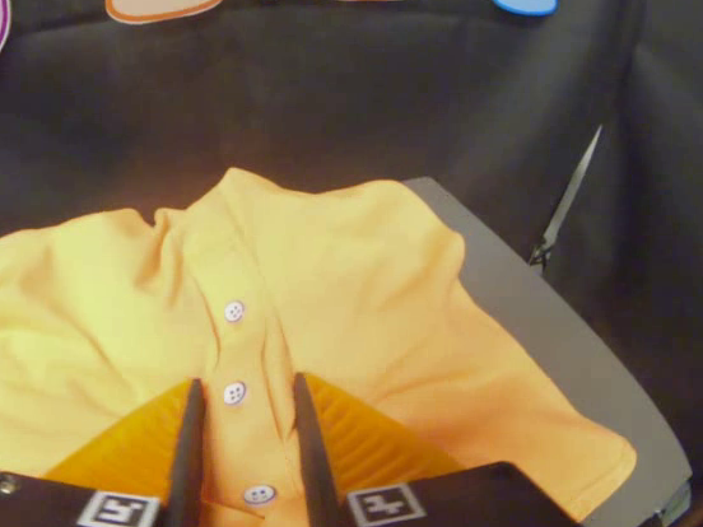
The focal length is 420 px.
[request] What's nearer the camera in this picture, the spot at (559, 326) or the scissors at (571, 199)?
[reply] spot at (559, 326)
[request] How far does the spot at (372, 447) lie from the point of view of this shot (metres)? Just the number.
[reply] 0.104
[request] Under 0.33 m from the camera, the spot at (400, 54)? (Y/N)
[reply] N.
